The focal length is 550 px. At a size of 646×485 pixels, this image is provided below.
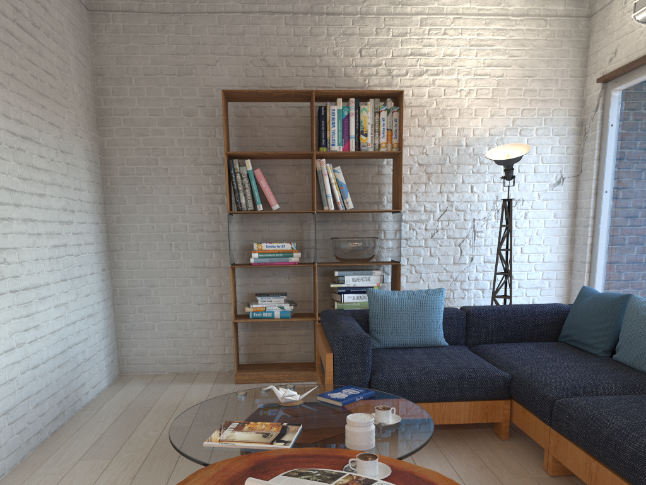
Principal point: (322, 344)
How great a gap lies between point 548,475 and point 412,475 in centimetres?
132

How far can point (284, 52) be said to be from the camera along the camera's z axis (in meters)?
4.29

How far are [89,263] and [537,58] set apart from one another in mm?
3853

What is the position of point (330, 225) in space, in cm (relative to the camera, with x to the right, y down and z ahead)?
(7, -100, 458)

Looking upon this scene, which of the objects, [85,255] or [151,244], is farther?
[151,244]

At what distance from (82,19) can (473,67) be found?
2.99 metres

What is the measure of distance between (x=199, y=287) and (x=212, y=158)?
104 centimetres

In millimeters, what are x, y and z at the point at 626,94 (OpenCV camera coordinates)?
(2272, -1873, 4114)

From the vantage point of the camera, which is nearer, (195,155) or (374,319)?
(374,319)

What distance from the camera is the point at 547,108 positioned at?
14.8ft

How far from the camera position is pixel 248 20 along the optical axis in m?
4.23

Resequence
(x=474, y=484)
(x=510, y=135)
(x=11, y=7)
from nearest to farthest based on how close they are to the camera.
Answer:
(x=474, y=484) → (x=11, y=7) → (x=510, y=135)

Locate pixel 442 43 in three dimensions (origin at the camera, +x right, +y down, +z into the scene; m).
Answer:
(0.95, -2.39, 4.36)

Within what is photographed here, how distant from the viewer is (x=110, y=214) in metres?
4.44

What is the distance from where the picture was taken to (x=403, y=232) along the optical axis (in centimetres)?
463

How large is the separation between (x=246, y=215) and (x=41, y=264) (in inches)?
68.7

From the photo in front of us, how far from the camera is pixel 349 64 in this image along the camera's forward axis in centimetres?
434

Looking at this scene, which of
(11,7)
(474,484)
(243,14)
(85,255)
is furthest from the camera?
(243,14)

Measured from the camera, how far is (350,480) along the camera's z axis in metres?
1.49

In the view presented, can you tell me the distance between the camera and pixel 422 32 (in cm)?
433

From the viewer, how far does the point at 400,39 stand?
4.33 m

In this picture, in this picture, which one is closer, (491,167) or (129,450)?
(129,450)

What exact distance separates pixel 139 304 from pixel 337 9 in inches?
111
